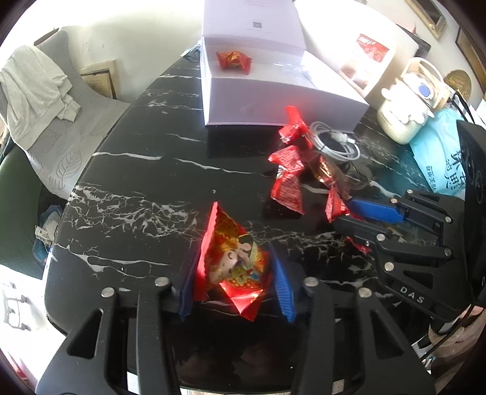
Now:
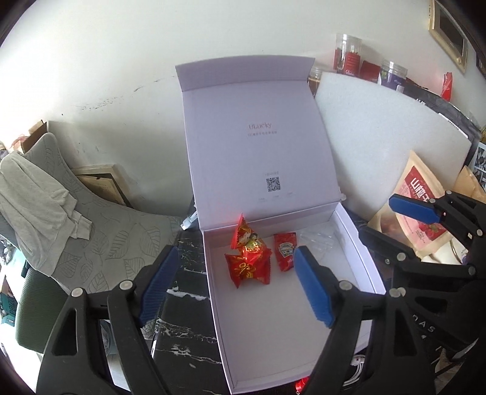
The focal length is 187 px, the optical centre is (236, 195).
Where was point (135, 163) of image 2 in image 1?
[135, 55]
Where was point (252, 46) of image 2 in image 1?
out of view
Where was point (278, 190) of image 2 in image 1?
[260, 28]
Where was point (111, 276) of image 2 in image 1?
[86, 149]
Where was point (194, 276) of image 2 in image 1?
[186, 69]
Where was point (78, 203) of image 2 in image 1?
[73, 88]
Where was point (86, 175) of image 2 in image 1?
[83, 75]
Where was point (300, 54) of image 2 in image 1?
out of view
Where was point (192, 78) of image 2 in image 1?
out of view
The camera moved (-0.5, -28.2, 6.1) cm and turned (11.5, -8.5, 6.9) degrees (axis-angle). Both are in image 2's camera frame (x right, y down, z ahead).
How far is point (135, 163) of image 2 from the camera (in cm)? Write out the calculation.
Same point in image 1: (135, 55)
Lens distortion: too large to triangulate
Depth by eye ≈ 61.5 cm
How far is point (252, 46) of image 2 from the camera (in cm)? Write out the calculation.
Same point in image 1: out of view, so can't triangulate
Depth by eye ≈ 31.1 cm
